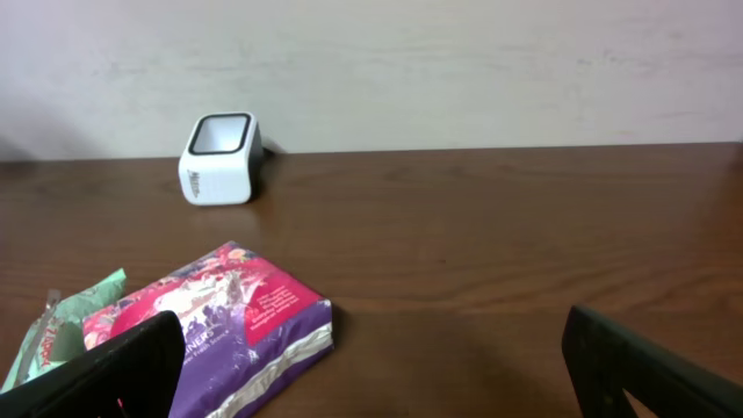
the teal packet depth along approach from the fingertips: 0.11 metres
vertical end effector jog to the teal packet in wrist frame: Down 0.12 metres
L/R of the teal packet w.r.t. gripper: Left
